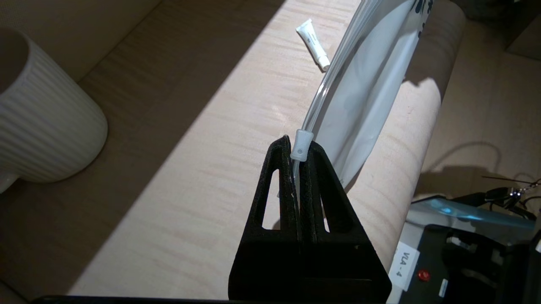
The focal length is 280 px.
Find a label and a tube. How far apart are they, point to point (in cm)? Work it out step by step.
Label: pixel (406, 253), depth: about 68.0 cm
Tube: pixel (305, 30), depth: about 31.3 cm
Difference in the image plane: about 49.4 cm
Depth difference = 68.0 - 31.3 = 36.7 cm
Distance = sqrt(difference in the image plane^2 + depth difference^2) = sqrt(49.4^2 + 36.7^2) = 61.5 cm
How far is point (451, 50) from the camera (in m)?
0.31
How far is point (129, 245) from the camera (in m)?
0.23
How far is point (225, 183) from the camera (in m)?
0.24
